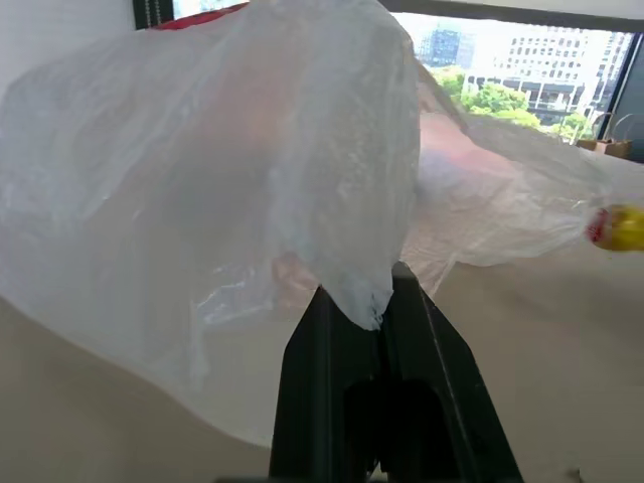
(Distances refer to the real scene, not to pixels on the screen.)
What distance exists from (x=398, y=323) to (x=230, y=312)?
0.054m

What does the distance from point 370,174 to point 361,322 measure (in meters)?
0.030

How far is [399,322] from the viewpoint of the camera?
0.218ft

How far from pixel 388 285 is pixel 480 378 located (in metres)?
0.021

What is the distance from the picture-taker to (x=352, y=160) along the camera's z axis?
80 millimetres

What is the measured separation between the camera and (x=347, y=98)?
0.090 metres

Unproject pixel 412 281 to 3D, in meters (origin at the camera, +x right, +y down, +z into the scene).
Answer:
(0.016, 0.007, 0.074)

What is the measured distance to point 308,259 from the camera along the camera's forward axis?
0.072 meters

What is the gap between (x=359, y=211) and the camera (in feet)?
0.248

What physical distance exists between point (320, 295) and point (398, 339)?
0.64 inches

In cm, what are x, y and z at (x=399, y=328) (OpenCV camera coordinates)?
(1.3, 1.4, 6.5)

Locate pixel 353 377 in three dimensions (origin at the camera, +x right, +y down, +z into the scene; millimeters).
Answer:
(5, 20, 60)

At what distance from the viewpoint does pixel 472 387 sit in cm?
6.0

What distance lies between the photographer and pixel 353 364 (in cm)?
6.2

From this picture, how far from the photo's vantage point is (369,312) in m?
0.069

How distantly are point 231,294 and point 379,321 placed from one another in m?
0.051

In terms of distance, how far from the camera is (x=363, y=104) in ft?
0.296
